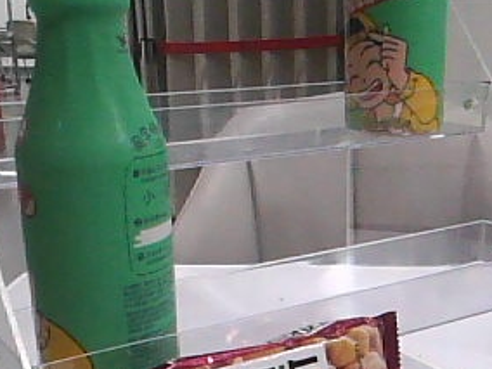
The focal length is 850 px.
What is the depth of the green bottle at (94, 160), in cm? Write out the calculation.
Real span ≈ 6.4 cm
Opposite edges: (16, 165), (168, 156)
Apparent span = √((168 - 16)² + (165 - 156)²) = 152 px
Depth = focal length × real span / apparent span = 850 × 6.4 / 152 = 35.8 cm
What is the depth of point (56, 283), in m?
0.37
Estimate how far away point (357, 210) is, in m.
1.12
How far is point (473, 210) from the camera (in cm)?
105.3
